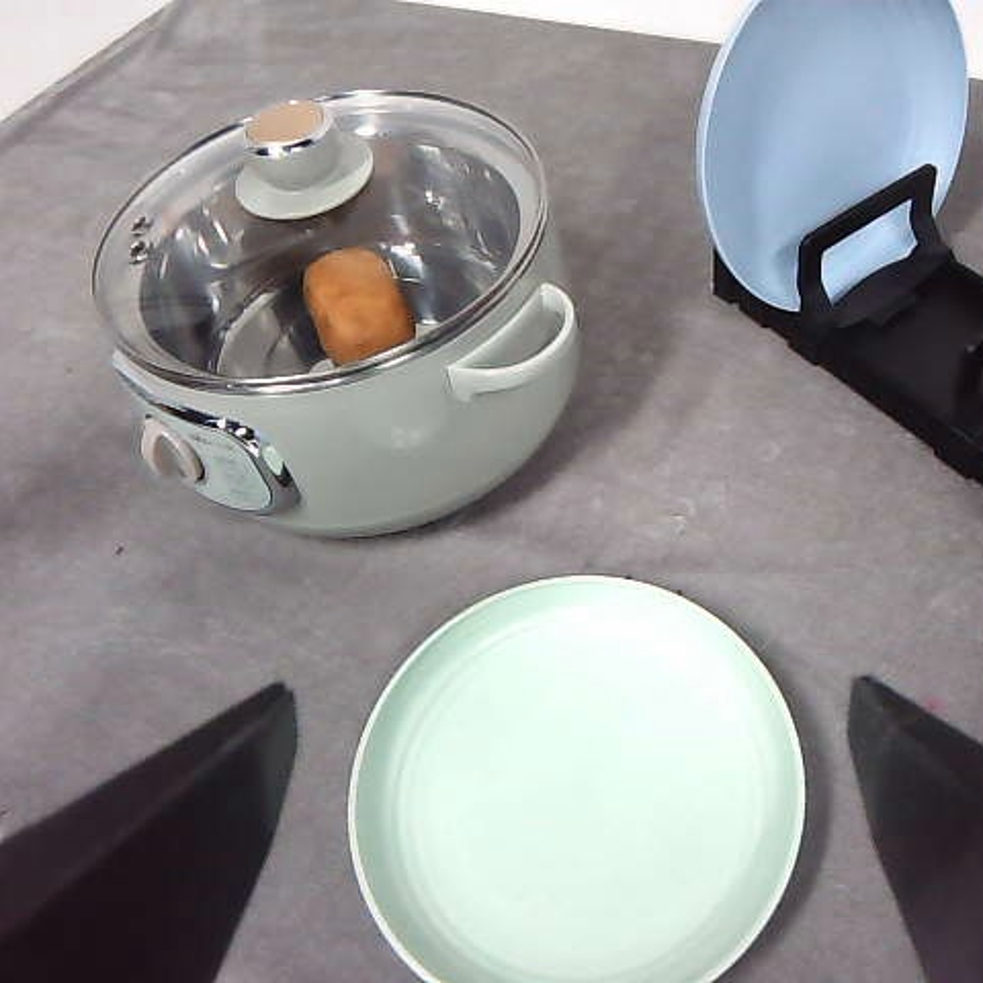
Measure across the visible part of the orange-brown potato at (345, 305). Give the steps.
Physical size ≈ 5.1 cm
Opposite edges: (313, 319), (398, 284)
Size in pixels = √((398 - 313)² + (319 - 284)²) = 92 px
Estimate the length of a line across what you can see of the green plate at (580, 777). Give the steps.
Physical size ≈ 20.0 cm
Opposite edges: (353, 780), (803, 780)
Size in pixels = 803 - 353 = 450 px
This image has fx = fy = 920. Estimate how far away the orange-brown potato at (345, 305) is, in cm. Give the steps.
Distance = focal length × physical size / size in pixels = 920 × 5.1 / 92 = 51.0 cm
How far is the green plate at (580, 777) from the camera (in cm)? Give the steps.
Distance = focal length × physical size / size in pixels = 920 × 20.0 / 450 = 40.9 cm
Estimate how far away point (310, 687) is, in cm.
48.0
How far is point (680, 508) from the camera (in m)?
0.520
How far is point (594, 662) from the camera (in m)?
0.460
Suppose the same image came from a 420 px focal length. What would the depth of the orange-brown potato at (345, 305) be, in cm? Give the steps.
Distance = focal length × physical size / size in pixels = 420 × 5.1 / 92 = 23.3 cm
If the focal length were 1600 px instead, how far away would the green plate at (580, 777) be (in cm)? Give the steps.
Distance = focal length × physical size / size in pixels = 1600 × 20.0 / 450 = 71.1 cm
